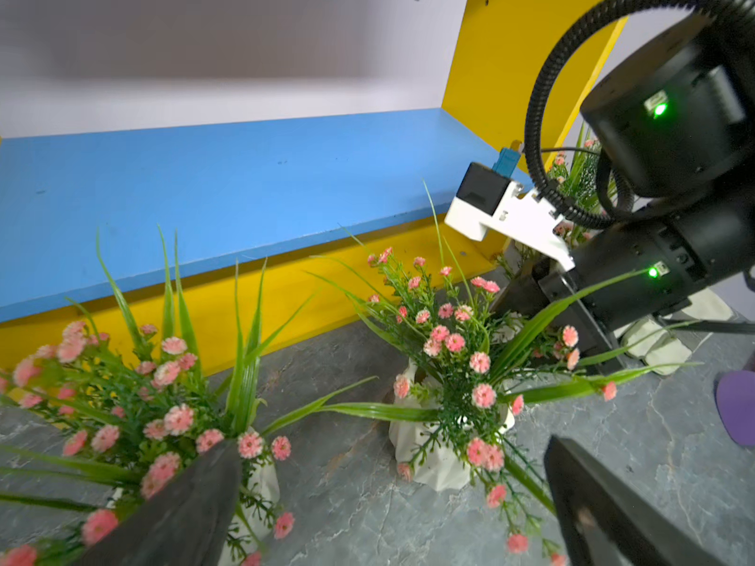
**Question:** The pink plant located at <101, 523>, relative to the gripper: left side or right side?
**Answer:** left

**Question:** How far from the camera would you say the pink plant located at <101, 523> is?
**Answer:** 11.1 cm

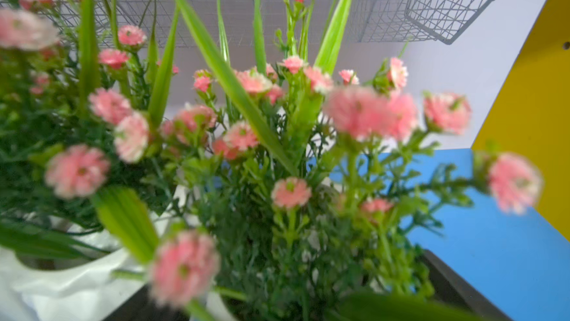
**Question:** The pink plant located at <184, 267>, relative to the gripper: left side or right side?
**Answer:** left

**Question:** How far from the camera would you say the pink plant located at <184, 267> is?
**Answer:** 5.2 cm

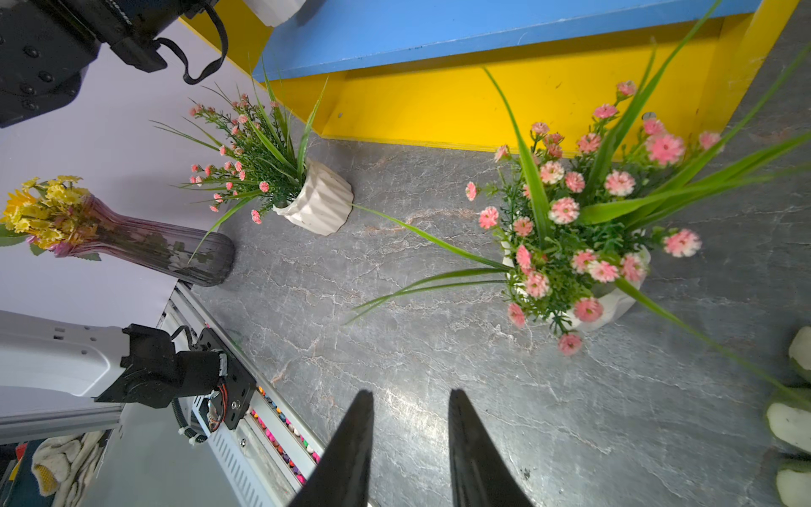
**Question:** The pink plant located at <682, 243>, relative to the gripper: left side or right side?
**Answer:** right

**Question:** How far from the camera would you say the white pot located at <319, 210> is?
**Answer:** 38.5 cm

